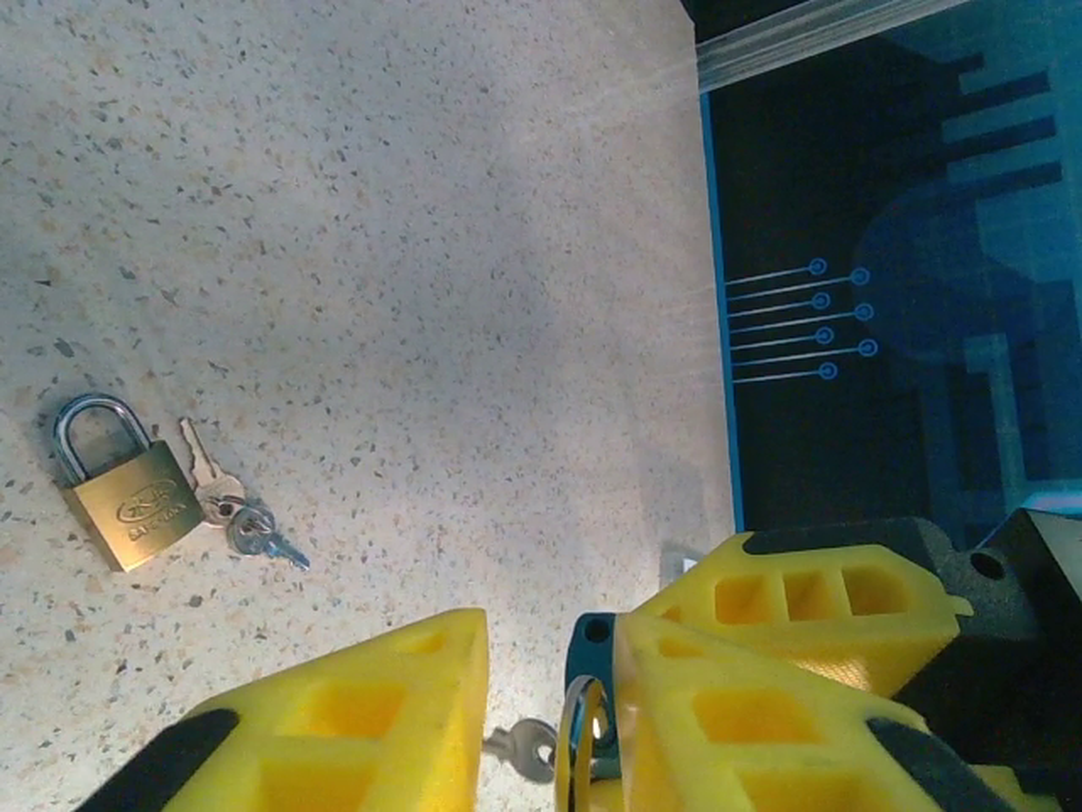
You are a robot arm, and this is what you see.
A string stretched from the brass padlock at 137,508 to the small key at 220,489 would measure 3 cm.
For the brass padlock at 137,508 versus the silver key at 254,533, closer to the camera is the brass padlock.
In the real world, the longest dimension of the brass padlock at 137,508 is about 4 cm.
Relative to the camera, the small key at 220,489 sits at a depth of 19 cm.
